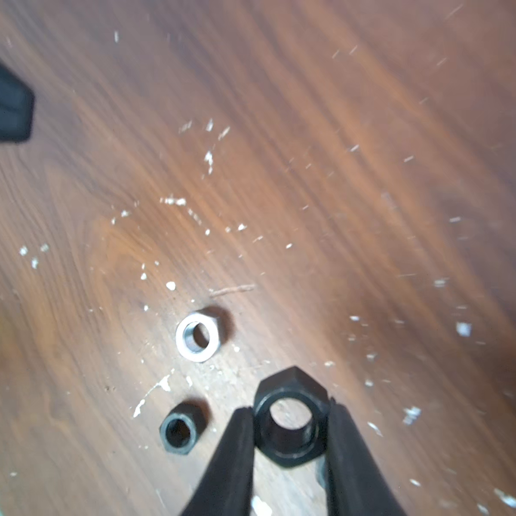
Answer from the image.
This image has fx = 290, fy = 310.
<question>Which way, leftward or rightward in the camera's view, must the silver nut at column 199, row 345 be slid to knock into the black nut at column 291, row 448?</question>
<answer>rightward</answer>
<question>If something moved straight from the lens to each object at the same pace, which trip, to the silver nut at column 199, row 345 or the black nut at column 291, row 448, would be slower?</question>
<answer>the silver nut</answer>
